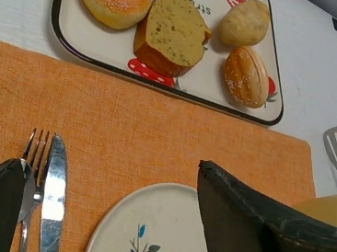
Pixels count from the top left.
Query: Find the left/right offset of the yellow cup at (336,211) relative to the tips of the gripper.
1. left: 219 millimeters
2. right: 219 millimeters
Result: 2.
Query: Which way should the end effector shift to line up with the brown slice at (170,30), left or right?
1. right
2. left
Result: 1.
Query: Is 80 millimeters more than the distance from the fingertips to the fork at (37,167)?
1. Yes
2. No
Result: 2.
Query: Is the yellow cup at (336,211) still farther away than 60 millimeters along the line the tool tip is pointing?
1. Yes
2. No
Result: 1.
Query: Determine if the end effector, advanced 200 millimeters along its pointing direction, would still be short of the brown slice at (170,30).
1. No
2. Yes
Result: 2.
